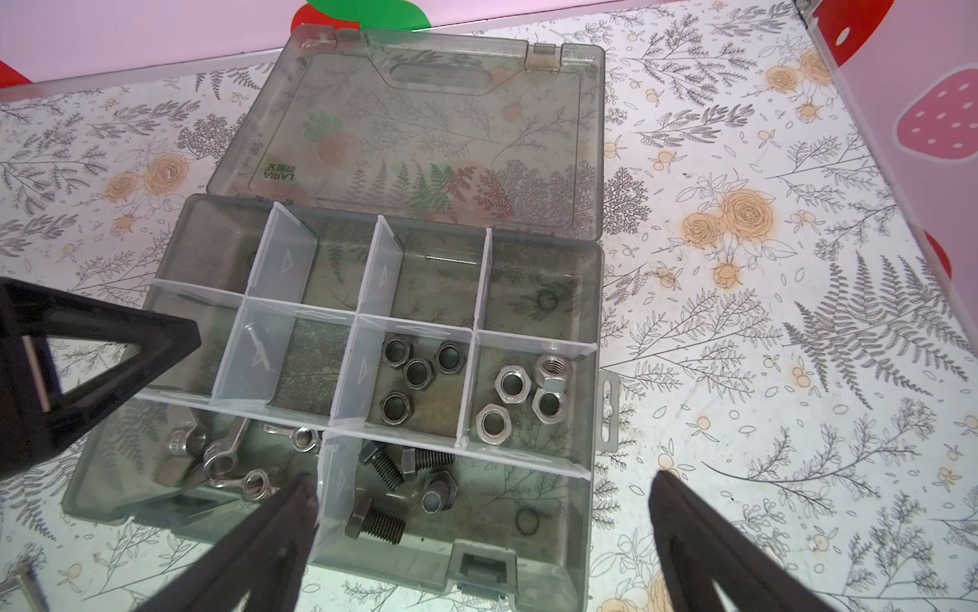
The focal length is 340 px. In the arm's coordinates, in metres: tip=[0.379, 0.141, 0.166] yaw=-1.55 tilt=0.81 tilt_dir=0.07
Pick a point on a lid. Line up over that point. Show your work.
Lid: pixel (429, 126)
Spot straight below the gripper: (493, 466)
Gap right in the picture ≈ -0.061 m
Gap up in the picture ≈ 0.263 m
Picture right, in the arm's axes = (cos(yaw), sin(yaw)) = (cos(-1.55), sin(-1.55)) = (0.021, -1.000)
Picture up, in the arm's axes = (-sin(yaw), cos(yaw)) = (1.000, 0.021)
Move = gap right × picture right + gap up × picture up = -0.061 × (0.021, -1.000) + 0.263 × (1.000, 0.021) = (0.262, 0.067) m
Goal = tip + move = (0.379, 0.141) + (0.262, 0.067) = (0.641, 0.208) m
Length of the move = √(0.262² + 0.067²) = 0.270 m
Lined up before the move (within 0.02 m)? 0.270 ≥ 0.02, so no
